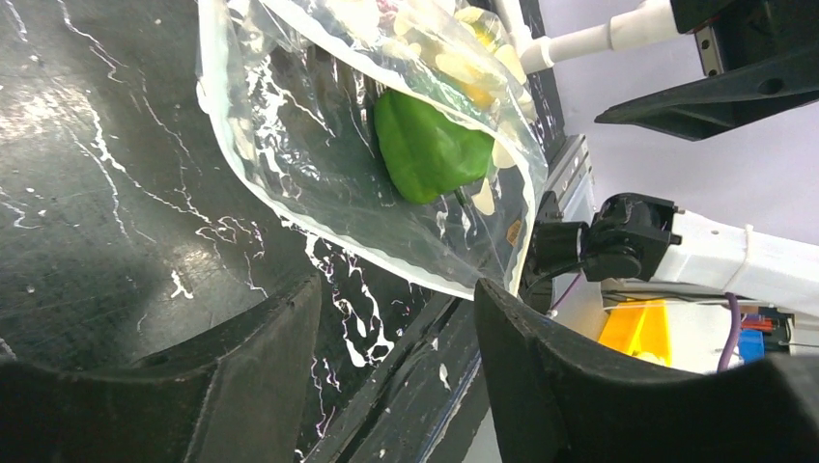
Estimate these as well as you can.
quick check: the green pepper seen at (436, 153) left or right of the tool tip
right
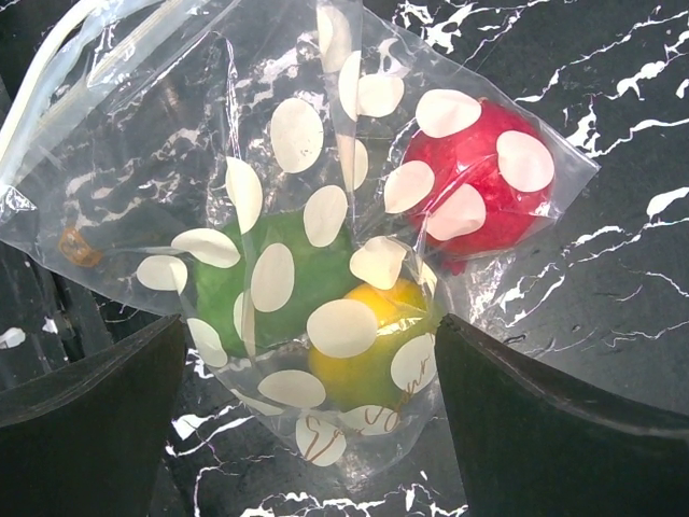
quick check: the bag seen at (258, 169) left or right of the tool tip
left
